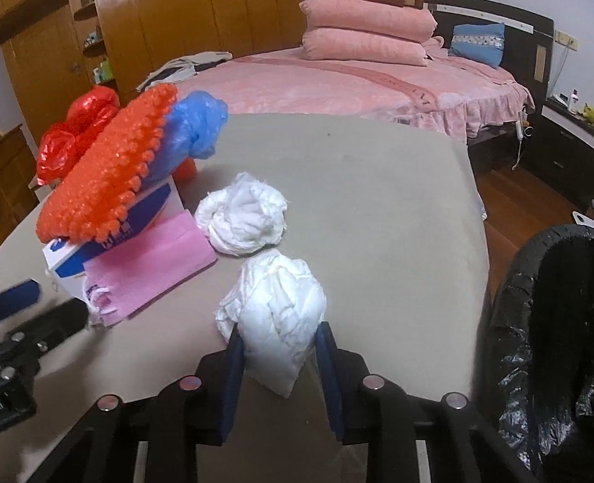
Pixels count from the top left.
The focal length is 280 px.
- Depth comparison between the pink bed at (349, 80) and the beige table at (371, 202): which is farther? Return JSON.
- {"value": "pink bed"}
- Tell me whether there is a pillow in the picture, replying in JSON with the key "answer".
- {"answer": "yes"}
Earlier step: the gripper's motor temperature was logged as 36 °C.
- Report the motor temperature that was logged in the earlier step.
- The logged motor temperature was 36 °C.
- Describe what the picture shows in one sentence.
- A black gripper holds a crumpled white wad over a beige surface with other clutter on it, with a black-lined bin to the right and a pink bed in the background.
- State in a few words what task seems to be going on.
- Clearing trash off a table
